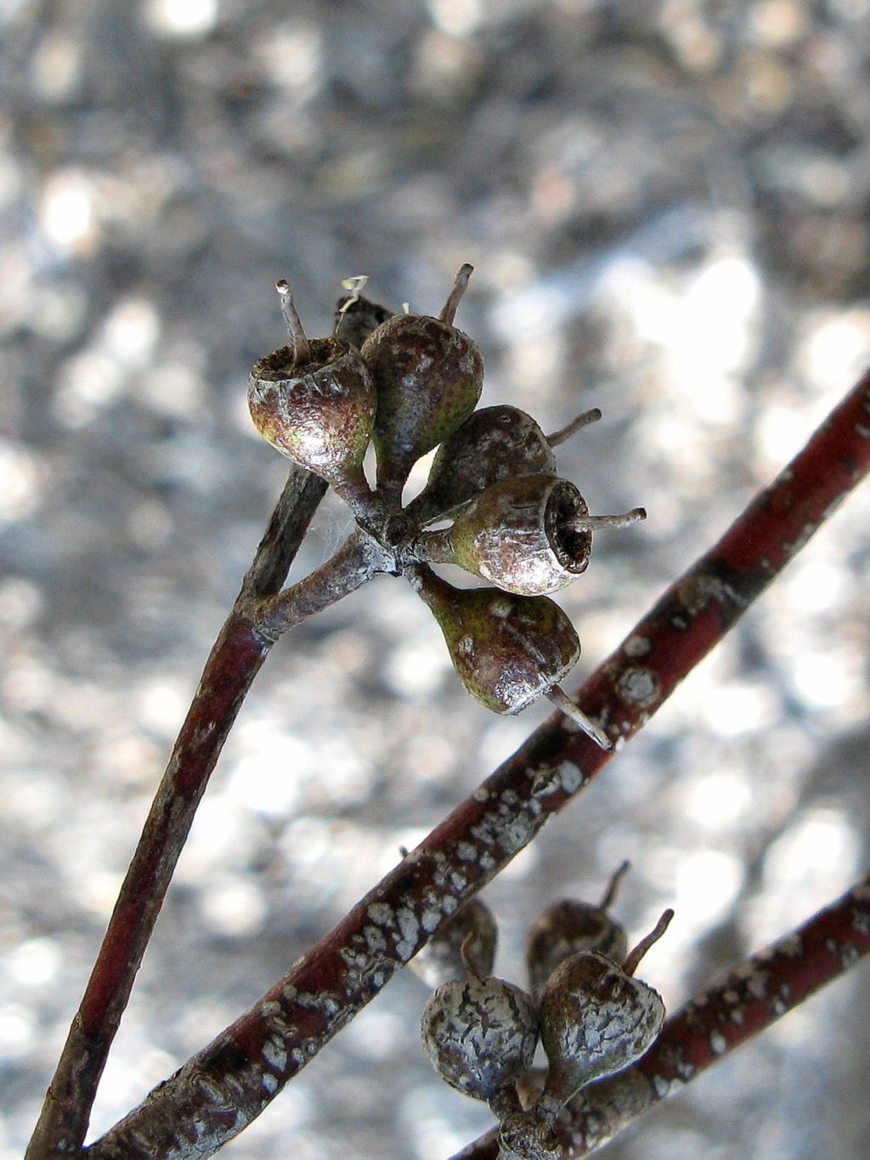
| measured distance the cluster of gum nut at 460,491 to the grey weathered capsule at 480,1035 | 4 cm |
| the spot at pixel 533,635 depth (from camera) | 10 cm |
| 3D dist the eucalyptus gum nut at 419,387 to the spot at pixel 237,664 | 2 cm |
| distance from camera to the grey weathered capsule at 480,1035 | 11 cm |
